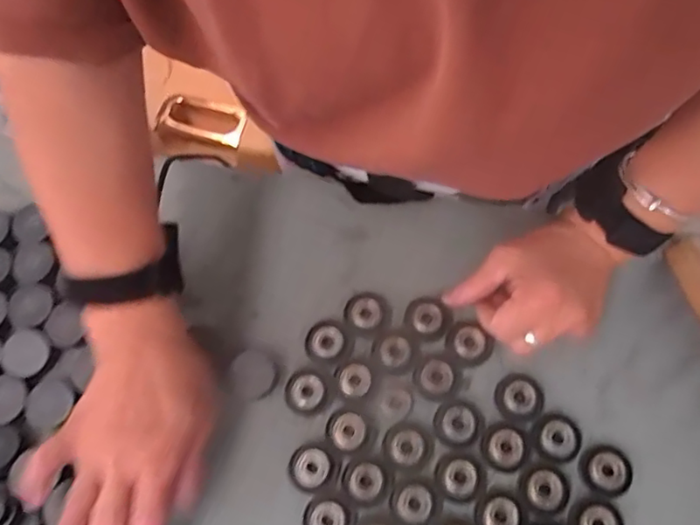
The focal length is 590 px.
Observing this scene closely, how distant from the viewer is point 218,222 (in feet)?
1.514

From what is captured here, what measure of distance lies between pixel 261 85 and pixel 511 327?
0.728 ft

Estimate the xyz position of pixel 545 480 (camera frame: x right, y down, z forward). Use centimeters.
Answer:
(12.6, 14.1, 37.8)

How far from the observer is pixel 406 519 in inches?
14.78

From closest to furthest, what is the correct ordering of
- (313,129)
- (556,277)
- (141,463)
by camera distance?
(313,129), (141,463), (556,277)

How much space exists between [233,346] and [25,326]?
5.99 inches

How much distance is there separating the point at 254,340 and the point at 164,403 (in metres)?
0.093

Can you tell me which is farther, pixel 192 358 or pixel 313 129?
pixel 192 358

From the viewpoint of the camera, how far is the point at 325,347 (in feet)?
1.377

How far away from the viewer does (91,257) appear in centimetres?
33.1

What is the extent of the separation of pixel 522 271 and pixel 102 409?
0.277 meters

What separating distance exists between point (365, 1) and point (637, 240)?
0.258 meters

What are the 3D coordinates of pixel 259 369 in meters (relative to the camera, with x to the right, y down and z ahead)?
(-0.064, 0.076, 0.416)

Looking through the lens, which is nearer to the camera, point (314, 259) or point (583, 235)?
point (583, 235)

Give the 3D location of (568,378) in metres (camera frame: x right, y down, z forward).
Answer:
(0.153, 0.081, 0.411)

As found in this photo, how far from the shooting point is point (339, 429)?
1.302ft

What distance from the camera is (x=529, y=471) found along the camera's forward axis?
388 mm

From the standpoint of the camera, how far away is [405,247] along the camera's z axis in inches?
17.66

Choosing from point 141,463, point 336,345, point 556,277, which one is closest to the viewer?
point 141,463

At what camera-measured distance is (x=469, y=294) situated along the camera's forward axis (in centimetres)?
41.4

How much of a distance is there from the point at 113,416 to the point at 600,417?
31.8 cm

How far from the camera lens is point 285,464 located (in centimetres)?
39.5

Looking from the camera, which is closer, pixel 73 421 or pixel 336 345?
pixel 73 421
